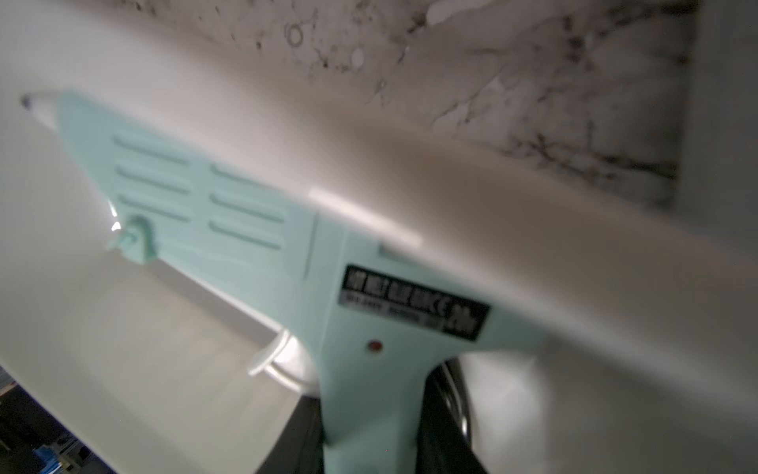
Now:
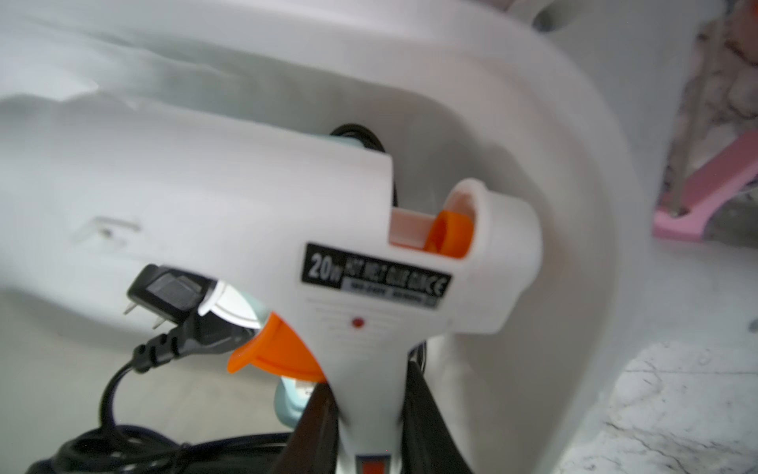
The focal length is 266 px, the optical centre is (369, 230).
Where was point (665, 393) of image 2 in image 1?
out of view
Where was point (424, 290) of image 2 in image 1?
moved
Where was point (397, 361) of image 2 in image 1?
moved
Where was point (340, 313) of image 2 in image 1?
moved
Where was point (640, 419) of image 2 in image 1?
out of view
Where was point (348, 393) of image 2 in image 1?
moved
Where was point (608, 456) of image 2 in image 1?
out of view
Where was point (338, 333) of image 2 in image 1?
moved
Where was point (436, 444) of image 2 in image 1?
on the gripper
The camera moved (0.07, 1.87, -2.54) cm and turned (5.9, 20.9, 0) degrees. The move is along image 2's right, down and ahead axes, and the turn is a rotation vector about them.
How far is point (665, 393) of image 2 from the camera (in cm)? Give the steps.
In image 1: out of view, so can't triangulate
Depth ≈ 13.9 cm
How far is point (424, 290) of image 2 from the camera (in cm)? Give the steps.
In image 1: it moved, so can't triangulate
Depth ≈ 5.5 cm
